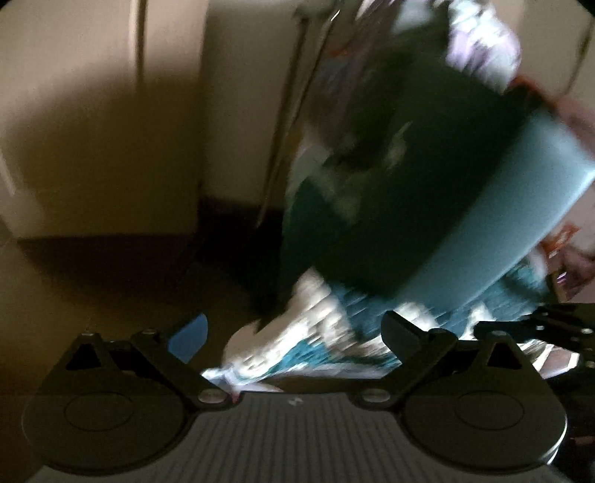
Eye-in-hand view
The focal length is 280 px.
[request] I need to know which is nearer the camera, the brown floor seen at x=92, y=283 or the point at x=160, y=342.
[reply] point at x=160, y=342
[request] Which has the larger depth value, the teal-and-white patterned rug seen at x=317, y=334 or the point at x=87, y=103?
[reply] point at x=87, y=103
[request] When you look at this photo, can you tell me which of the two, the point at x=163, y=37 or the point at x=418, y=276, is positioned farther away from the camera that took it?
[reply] point at x=163, y=37
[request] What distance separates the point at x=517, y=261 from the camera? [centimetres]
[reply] 26.8
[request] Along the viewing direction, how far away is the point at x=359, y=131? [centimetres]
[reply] 45.8
